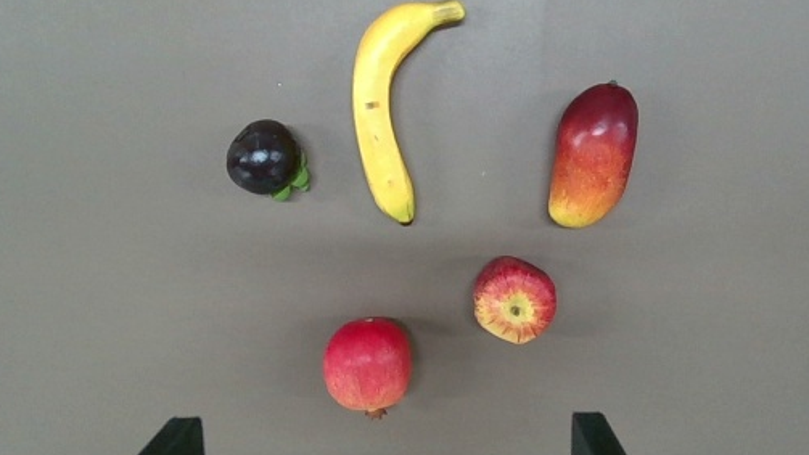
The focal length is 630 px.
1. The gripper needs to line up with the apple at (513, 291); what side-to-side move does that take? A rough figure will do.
Right by 8 cm.
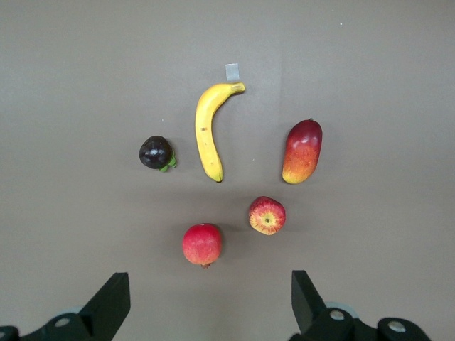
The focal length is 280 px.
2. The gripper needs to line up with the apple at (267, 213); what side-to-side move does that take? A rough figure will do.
Right by 8 cm.
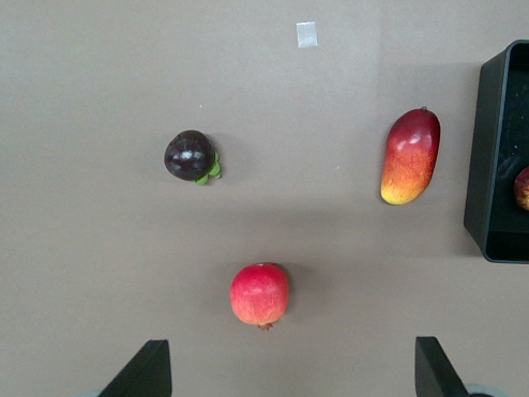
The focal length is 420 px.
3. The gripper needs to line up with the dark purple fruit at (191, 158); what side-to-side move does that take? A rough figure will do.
Left by 15 cm.
